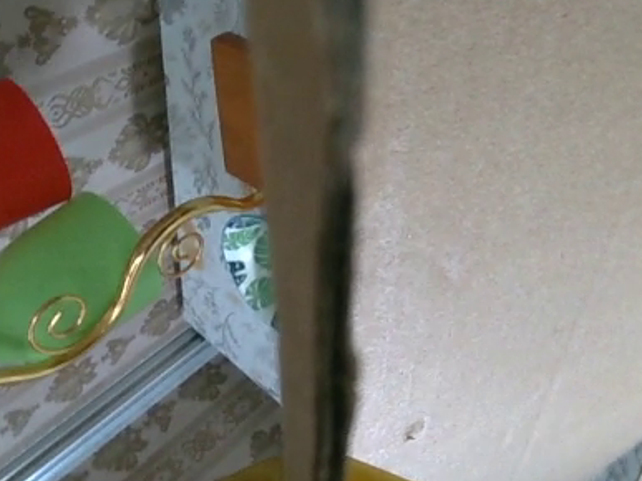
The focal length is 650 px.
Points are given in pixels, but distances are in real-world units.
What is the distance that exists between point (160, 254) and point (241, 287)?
18.9 centimetres

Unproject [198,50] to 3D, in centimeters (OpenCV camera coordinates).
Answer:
(-9.9, -15.3, 51.9)

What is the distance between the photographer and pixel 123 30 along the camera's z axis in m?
0.531

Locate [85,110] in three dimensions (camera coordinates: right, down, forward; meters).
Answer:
(-0.202, -0.111, 0.546)

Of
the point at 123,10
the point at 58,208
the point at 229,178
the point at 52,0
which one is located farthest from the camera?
the point at 229,178

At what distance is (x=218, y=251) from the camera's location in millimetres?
675

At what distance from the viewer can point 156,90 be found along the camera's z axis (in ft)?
1.955

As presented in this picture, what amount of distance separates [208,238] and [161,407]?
289 millimetres

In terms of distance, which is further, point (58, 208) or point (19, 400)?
point (19, 400)

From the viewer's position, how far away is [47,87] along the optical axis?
504 mm

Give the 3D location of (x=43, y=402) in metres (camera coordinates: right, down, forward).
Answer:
(-0.317, 0.185, 0.725)

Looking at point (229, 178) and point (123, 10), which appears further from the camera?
point (229, 178)

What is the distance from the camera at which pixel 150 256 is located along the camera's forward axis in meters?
0.369

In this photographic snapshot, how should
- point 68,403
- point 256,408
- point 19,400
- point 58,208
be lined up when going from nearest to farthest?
point 58,208
point 19,400
point 68,403
point 256,408

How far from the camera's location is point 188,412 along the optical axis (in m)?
0.838

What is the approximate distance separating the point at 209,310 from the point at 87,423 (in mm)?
209

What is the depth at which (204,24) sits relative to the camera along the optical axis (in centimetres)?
49.6

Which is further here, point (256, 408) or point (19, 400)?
point (256, 408)

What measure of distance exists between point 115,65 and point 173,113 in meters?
0.070

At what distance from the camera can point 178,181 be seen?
0.657 m

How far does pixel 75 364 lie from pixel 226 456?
0.220m

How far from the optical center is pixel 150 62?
1.878 feet

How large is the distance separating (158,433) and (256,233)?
1.321 ft
